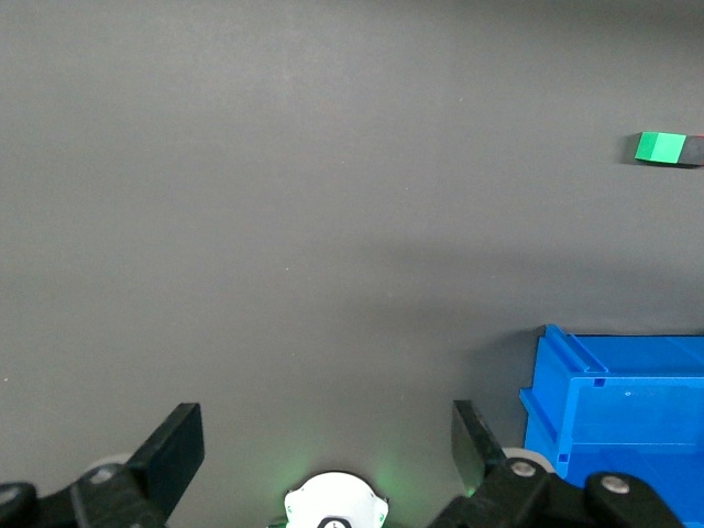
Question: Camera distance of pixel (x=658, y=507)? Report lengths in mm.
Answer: That's 90 mm.

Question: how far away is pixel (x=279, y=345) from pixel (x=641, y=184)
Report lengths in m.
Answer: Somewhere around 0.580 m.

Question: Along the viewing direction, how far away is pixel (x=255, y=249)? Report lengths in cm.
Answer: Pixel (x=255, y=249) sits about 63.3 cm away.

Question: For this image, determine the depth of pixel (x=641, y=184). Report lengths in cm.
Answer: It's about 58.9 cm away.

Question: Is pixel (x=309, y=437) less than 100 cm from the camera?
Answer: yes

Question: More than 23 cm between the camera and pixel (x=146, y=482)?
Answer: no

